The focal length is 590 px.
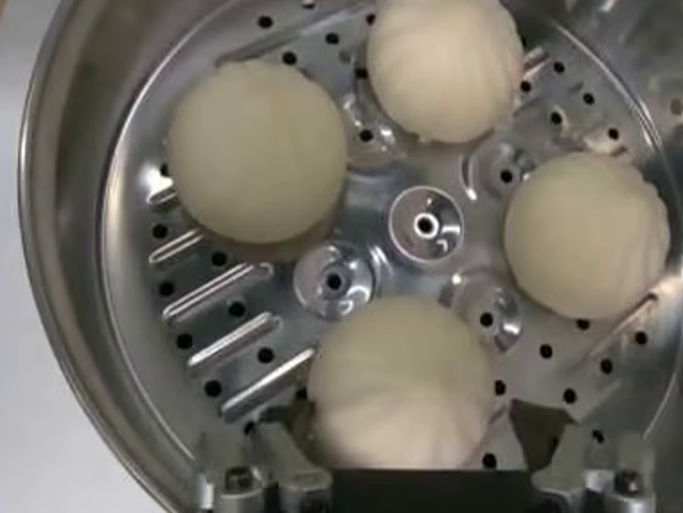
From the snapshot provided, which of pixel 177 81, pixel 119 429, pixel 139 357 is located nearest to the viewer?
pixel 119 429

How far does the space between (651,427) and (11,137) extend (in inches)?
16.55

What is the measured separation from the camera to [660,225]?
0.236 metres

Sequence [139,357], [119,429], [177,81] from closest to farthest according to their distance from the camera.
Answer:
[119,429] < [139,357] < [177,81]

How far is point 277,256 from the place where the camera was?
0.844 ft

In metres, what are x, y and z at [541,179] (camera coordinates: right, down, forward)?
(0.088, -0.034, 0.252)

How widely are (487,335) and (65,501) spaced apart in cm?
27.0

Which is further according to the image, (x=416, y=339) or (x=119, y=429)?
(x=416, y=339)

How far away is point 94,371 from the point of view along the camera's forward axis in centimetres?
19.0

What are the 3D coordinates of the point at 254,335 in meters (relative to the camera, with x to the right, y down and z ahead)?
(-0.036, 0.033, 0.248)

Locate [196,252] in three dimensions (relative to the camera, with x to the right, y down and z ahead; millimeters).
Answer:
(-60, -1, 254)

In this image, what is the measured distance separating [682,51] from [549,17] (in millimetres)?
67

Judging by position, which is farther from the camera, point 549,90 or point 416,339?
point 549,90

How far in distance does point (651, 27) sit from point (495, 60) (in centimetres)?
7.8

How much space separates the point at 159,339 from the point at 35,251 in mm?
67

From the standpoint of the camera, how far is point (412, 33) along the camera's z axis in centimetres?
24.8

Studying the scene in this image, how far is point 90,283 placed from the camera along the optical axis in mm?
224

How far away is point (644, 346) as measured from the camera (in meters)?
0.258

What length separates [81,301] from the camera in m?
0.218

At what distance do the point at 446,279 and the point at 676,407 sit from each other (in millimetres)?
112

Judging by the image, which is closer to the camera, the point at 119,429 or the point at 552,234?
the point at 119,429

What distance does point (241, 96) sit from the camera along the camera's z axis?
8.86 inches

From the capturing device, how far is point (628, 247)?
0.761 ft
